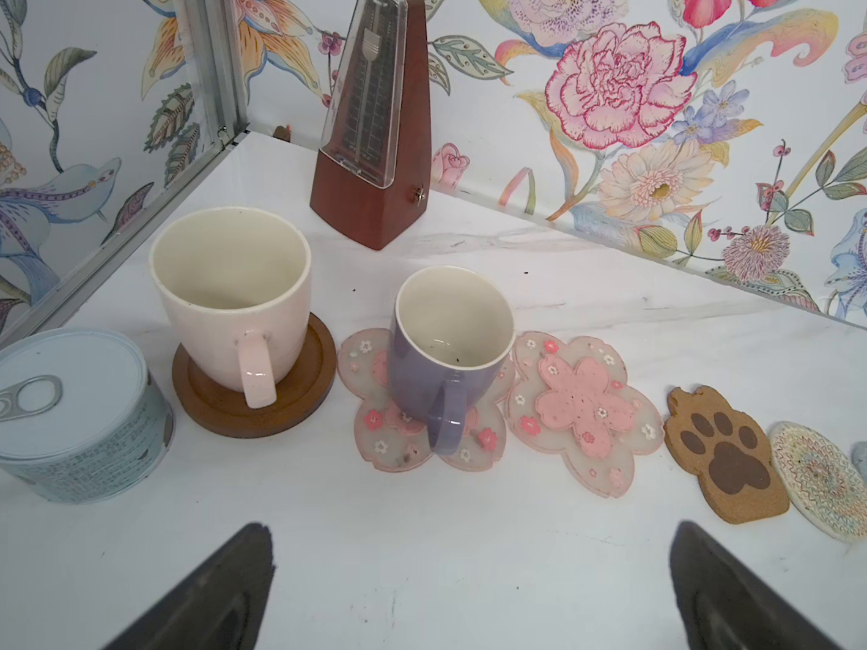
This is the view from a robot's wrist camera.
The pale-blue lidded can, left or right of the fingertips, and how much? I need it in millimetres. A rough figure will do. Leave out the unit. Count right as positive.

-207

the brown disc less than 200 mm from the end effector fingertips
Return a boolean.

false

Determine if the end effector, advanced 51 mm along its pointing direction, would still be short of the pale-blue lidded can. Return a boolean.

true

